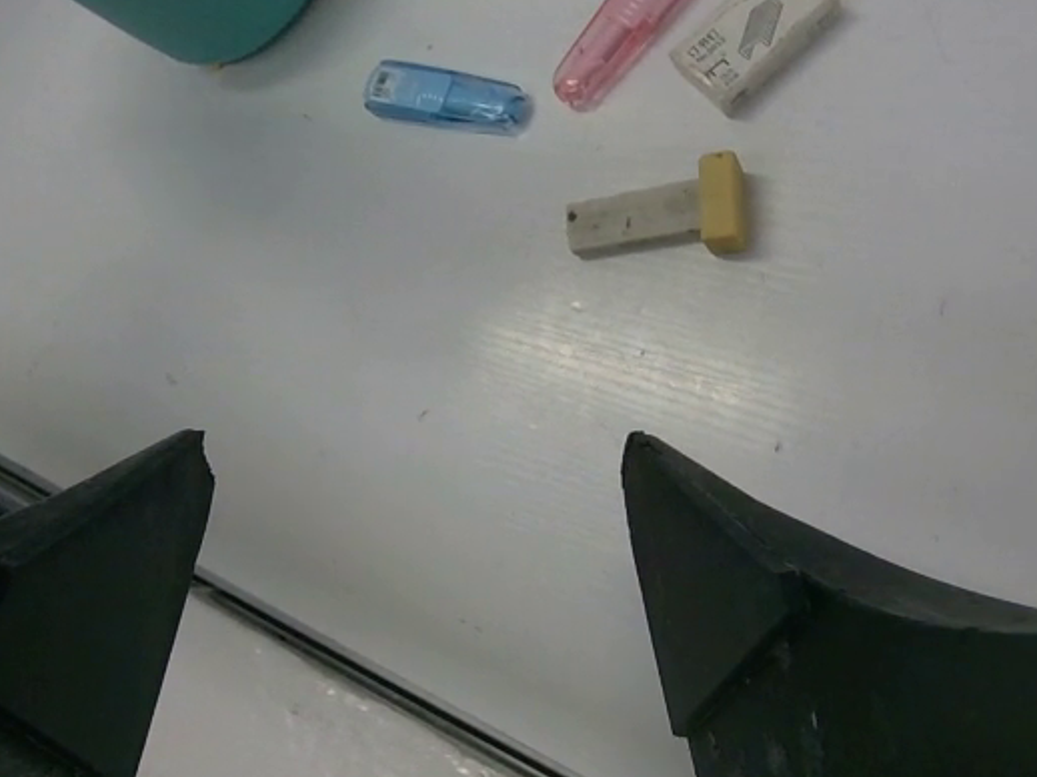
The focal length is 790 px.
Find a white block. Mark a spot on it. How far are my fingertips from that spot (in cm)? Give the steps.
Where the fingertips would meet: at (413, 454), depth: about 14.9 cm
White block: at (755, 35), depth: about 28.7 cm
Forward = object depth - fingertip depth = 28.7 - 14.9 = 13.8 cm
Right of the fingertips: about 12.0 cm
Down from the fingertips: about -13.6 cm
Straight-line distance = sqrt(forward^2 + right^2 + down^2) = sqrt(13.8^2 + 12.0^2 + (-13.6)^2) = 22.8 cm
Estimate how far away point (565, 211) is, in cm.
33.0
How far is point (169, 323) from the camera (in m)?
0.439
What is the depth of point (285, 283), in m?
0.401
